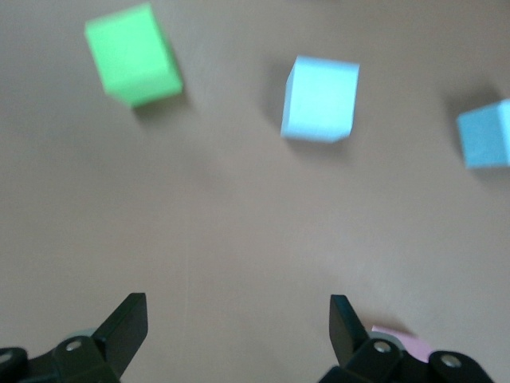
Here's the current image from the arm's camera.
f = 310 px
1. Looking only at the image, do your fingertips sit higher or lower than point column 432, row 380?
Higher
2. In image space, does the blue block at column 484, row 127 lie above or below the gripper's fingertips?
Above
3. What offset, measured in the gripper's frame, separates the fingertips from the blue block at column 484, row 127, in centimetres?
Right by 24.6 centimetres, then up by 11.9 centimetres, then forward by 16.6 centimetres
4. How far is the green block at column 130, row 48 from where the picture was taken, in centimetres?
27.9 centimetres
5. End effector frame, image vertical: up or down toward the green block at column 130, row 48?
Up
